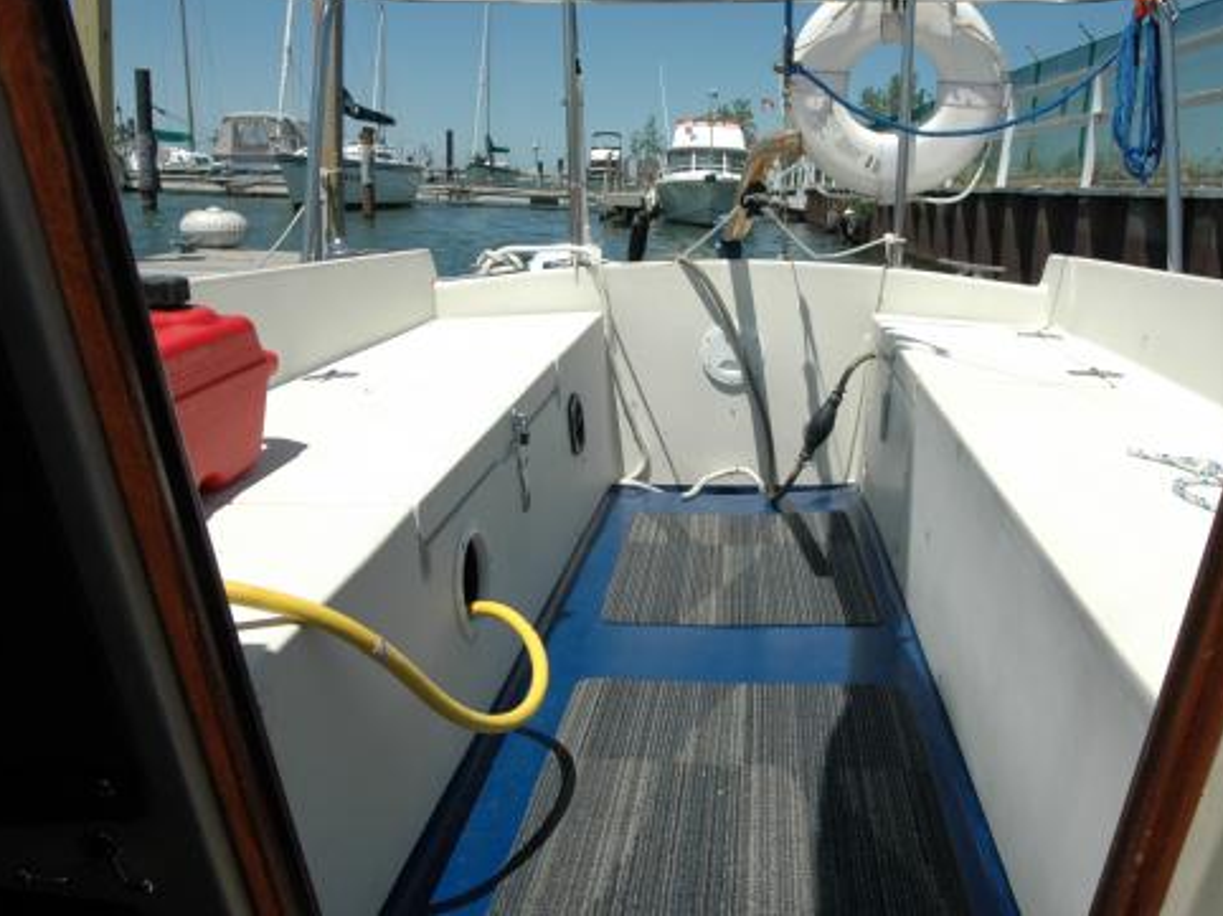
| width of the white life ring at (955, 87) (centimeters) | 58.8 |
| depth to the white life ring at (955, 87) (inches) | 119.4 |
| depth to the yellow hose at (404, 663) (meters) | 1.274 |
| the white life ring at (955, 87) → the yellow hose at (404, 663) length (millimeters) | 2336 |
